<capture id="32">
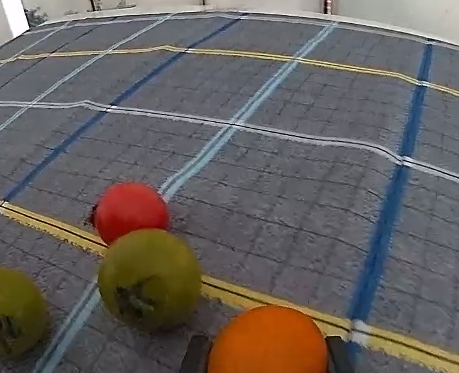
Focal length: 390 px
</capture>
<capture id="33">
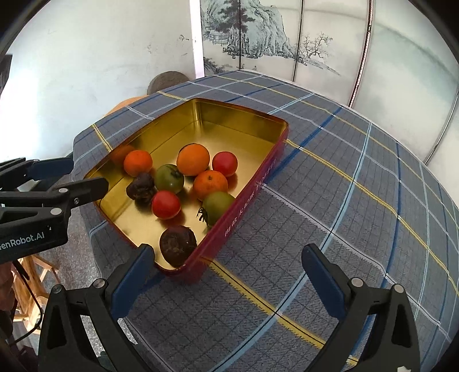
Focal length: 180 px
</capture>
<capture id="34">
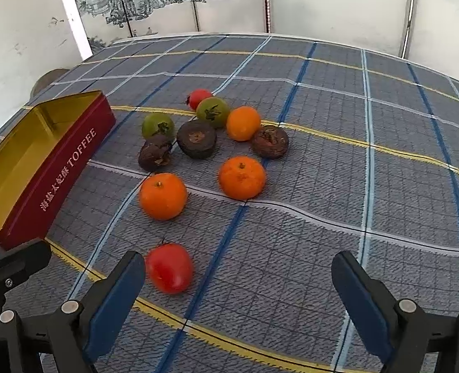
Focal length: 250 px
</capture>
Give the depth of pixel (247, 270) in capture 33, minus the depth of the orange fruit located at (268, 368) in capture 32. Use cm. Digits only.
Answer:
7
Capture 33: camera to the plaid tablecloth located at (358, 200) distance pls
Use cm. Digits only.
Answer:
20
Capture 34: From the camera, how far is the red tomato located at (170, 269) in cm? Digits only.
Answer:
15
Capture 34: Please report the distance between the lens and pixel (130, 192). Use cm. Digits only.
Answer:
23
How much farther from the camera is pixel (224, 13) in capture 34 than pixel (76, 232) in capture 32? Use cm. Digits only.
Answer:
71
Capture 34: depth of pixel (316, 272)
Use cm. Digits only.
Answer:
16
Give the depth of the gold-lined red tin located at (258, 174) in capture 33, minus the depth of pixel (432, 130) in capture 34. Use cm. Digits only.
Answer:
-8
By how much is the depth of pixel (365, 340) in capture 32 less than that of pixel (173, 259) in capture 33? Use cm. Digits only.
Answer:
2
